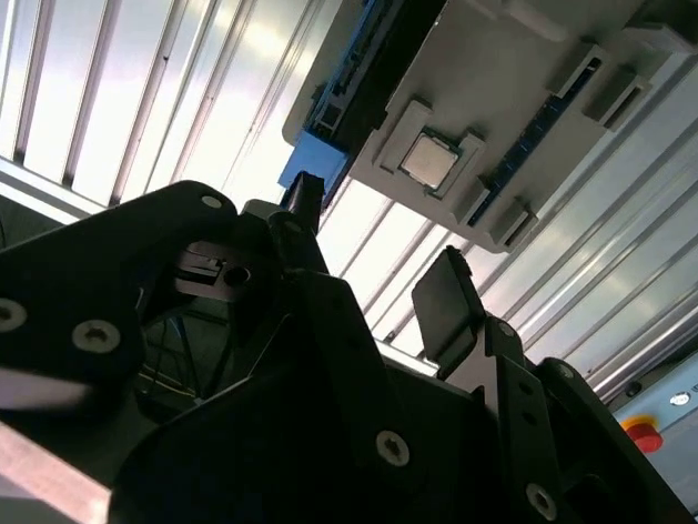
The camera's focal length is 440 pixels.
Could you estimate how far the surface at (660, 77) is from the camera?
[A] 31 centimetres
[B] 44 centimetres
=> [A]
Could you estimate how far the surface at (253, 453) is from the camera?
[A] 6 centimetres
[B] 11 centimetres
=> [A]
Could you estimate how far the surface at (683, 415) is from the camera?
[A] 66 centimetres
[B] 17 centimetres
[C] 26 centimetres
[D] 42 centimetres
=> [D]
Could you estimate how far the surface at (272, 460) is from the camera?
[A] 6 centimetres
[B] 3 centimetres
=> [A]
